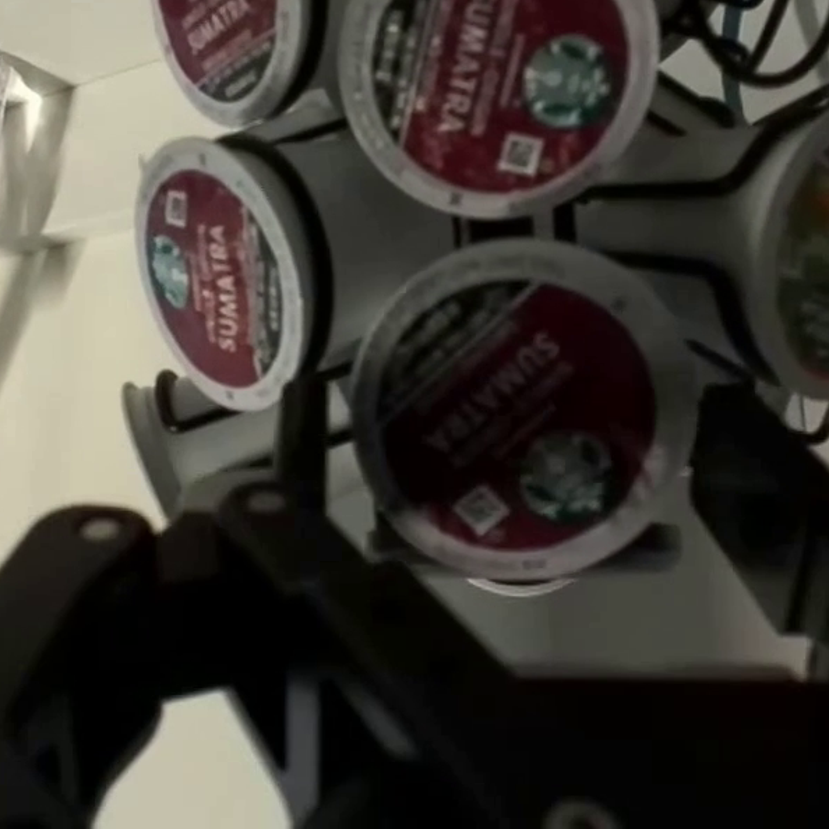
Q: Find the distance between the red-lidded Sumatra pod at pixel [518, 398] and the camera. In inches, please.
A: It's roughly 5.7 inches from the lens.
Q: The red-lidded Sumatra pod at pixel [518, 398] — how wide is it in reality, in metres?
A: Looks like 0.049 metres.
